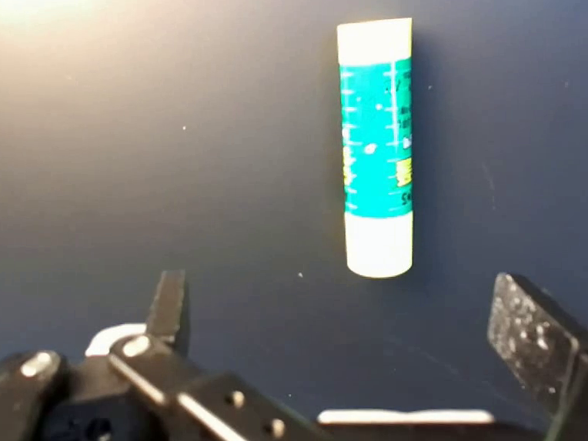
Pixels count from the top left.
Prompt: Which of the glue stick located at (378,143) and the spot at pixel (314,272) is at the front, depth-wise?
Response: The glue stick located at (378,143)

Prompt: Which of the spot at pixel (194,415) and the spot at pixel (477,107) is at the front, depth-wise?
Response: The spot at pixel (194,415)

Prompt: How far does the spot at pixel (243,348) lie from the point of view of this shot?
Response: 32.5 cm

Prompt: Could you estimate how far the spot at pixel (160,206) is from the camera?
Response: 30.0 cm

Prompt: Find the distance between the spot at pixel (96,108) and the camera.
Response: 28.5 cm

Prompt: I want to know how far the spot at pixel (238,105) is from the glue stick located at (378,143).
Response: 7.8 cm

